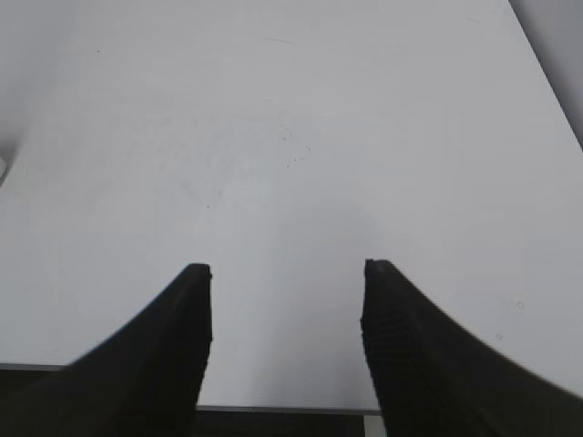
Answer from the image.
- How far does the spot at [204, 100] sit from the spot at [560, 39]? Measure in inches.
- 17.9 inches
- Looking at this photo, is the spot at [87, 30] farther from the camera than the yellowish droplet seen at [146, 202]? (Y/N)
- yellowish droplet not visible
